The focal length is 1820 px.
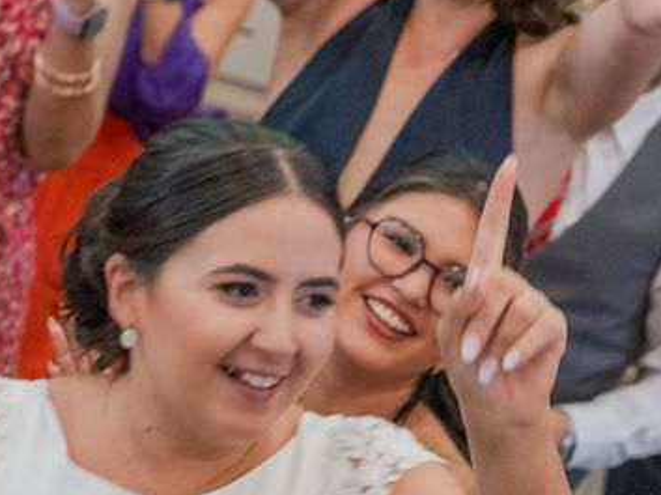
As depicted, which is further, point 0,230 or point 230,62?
point 230,62

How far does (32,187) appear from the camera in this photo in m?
2.50

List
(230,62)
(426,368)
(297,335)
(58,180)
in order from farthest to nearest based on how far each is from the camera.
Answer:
(230,62) → (58,180) → (426,368) → (297,335)

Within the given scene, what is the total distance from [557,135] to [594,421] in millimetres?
732

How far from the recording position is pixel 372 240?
205 centimetres

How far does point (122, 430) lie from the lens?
1.61m

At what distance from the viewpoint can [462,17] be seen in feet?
7.45

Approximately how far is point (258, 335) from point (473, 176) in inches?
24.6

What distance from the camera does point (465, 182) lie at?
6.79 ft

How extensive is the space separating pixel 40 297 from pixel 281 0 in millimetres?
744

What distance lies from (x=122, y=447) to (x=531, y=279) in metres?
1.33

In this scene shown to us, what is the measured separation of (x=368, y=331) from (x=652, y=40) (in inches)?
18.2

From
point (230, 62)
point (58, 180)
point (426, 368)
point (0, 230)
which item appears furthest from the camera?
point (230, 62)

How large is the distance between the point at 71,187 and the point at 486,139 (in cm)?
103

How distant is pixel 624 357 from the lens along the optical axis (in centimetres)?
296

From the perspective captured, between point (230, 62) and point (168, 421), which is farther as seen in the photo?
point (230, 62)

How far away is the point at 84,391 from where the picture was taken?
1.66 meters

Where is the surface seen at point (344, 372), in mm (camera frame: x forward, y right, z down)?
(2016, 15, 139)

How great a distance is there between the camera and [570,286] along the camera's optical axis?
2820 mm

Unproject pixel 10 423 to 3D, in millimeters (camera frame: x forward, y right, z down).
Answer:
(1619, -284, 156)

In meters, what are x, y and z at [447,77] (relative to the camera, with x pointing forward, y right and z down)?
(2.23, 0.14, -0.21)

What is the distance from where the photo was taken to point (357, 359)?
6.54ft

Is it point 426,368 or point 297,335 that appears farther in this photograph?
point 426,368
